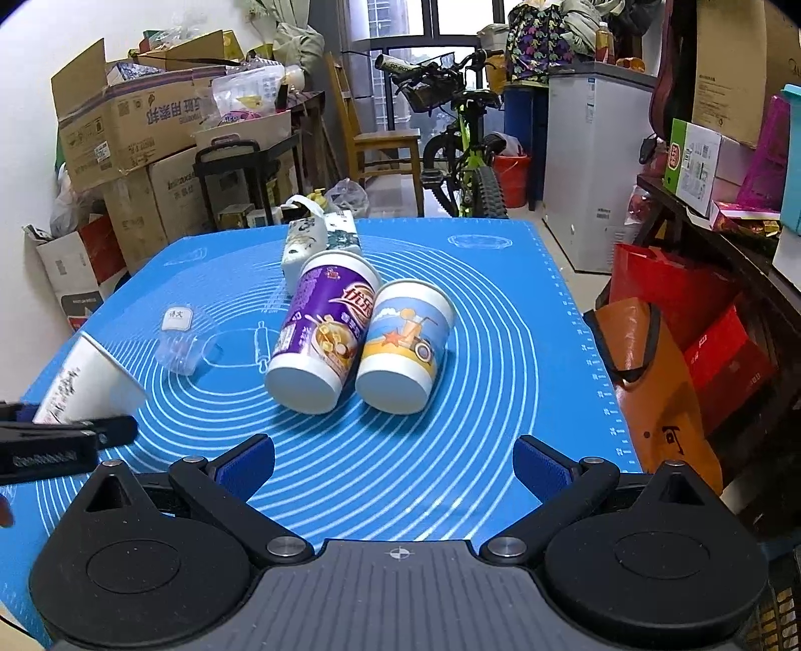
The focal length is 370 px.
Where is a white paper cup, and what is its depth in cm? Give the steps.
Pixel: (413, 313)
Opposite edges: (389, 412), (422, 281)
Span in pixels = sqrt((422 - 389)**2 + (412 - 281)**2) = 135 px
Real span ~ 9.9 cm
Depth = focal length * real span / span in pixels = 370 * 9.9 / 135 = 27.1 cm
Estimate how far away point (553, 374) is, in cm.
28.2
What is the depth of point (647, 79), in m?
0.763
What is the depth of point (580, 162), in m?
1.119
